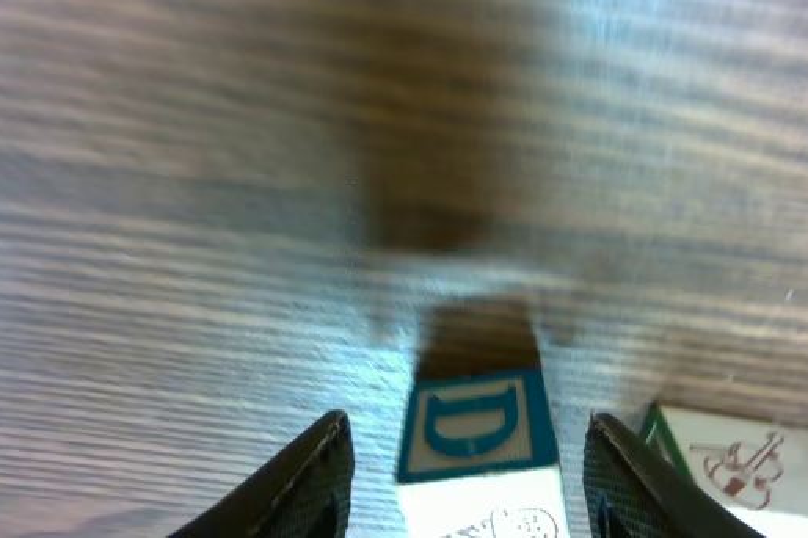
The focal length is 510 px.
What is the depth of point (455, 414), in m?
0.103
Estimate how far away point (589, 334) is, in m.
0.110
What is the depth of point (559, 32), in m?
0.087
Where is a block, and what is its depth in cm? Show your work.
Position in the image: (479, 474)
Opposite edges: (398, 471), (557, 451)
Apparent span = sqrt((557 - 398)^2 + (471 - 451)^2) = 160 px
Real span ≈ 2.9 cm
Depth = focal length * real span / apparent span = 510 * 2.9 / 160 = 9.2 cm
